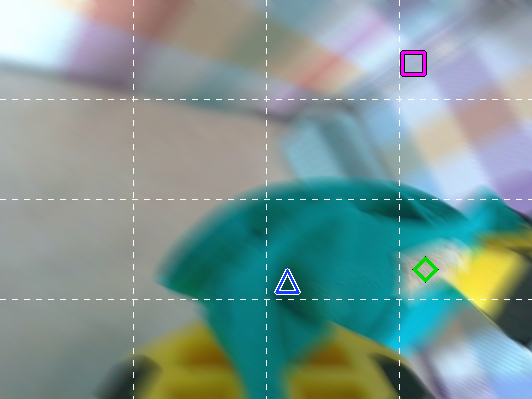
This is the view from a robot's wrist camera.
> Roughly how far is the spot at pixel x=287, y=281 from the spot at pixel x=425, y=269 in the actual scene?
0.081 metres
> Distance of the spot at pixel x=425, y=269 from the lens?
0.122 metres
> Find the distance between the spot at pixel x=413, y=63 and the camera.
0.677 metres
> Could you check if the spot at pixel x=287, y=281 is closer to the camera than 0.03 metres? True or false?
false
